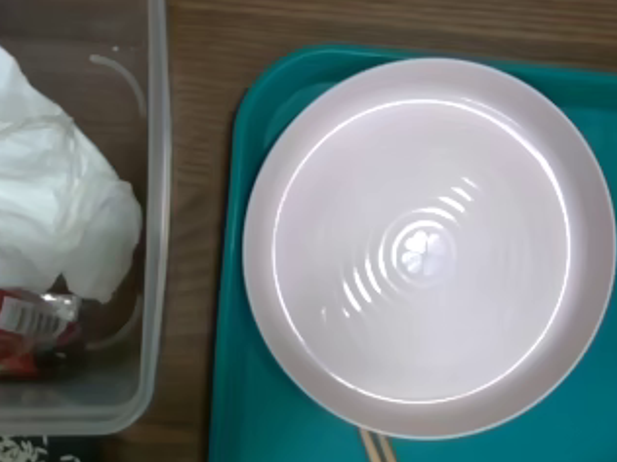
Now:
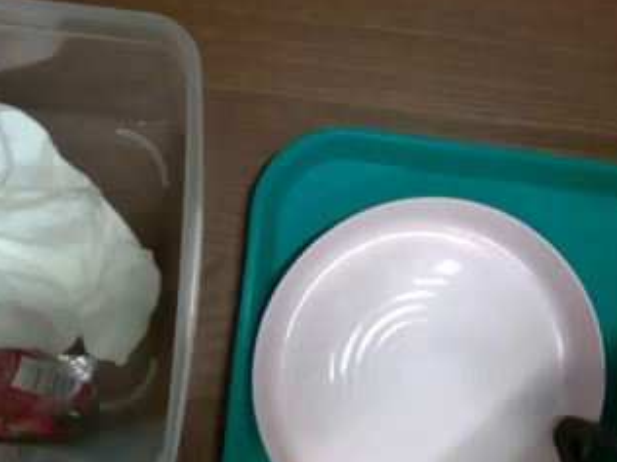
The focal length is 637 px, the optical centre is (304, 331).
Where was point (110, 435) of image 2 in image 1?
[97, 375]
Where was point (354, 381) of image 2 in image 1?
[346, 314]
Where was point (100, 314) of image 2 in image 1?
[80, 251]
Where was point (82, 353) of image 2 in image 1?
[65, 292]
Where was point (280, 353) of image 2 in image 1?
[267, 287]
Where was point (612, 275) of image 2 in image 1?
out of view
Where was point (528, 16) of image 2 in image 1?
out of view
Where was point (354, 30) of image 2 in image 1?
out of view
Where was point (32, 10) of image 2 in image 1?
out of view
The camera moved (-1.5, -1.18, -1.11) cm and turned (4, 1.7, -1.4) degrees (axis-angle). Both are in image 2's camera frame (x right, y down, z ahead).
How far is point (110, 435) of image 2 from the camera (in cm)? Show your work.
In image 1: (97, 375)
Lens distortion: small
Corrected for the turn = (97, 375) rotated by (-4, -1.7, 1.4) degrees = (73, 415)
Parallax in x = 73 - 110 = -37 px
Pixels from centre = 73 - 304 = -231 px
Depth = (focal length × move right - pixels from centre × move ahead) / parallax = (637 × (-1.5) - (-231) × (-1.11)) / (-37) = (-955.5 - 256.41) / (-37) = -1211.91 / (-37) = 32.8 cm
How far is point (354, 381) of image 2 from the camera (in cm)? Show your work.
In image 1: (346, 314)
Lens distortion: small
Corrected for the turn = (346, 314) rotated by (-4, -1.7, 1.4) degrees = (327, 359)
Parallax in x = 327 - 354 = -27 px
Pixels from centre = 327 - 304 = 23 px
Depth = (focal length × move right - pixels from centre × move ahead) / parallax = (637 × (-1.5) - 23 × (-1.11)) / (-27) = (-955.5 - (-25.53)) / (-27) = -929.97 / (-27) = 34.4 cm
